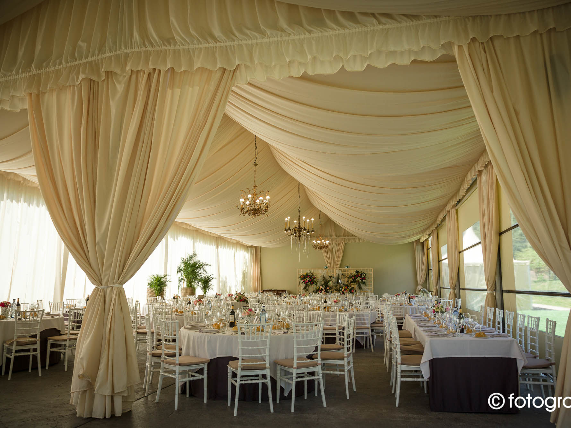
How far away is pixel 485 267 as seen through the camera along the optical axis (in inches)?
282

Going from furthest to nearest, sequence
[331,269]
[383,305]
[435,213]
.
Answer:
[331,269], [435,213], [383,305]

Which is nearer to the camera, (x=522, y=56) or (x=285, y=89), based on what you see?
(x=522, y=56)

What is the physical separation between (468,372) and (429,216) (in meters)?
8.30

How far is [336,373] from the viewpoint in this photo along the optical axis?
15.8 feet

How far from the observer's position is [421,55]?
3.22 metres

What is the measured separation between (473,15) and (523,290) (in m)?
4.81

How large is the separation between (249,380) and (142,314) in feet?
32.0

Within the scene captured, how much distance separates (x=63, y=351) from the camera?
6.71 meters

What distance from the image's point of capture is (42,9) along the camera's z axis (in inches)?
171

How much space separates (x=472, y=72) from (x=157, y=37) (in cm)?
287

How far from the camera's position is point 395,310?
10364 millimetres

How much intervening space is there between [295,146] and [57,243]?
24.2 feet

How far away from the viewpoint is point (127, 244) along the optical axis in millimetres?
4012

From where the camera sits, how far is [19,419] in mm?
4073

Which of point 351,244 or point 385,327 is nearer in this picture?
point 385,327

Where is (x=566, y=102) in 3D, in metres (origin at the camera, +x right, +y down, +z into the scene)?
(2.25, -0.90, 3.02)

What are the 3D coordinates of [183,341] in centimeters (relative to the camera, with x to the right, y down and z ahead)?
(-142, 177, 537)

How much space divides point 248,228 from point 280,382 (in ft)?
31.7

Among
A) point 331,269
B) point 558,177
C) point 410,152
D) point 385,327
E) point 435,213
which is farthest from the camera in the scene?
point 331,269

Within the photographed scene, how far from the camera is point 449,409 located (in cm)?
420

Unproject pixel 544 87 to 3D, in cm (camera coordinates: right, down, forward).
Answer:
(209, -102, 305)

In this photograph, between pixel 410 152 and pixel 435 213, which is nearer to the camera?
pixel 410 152
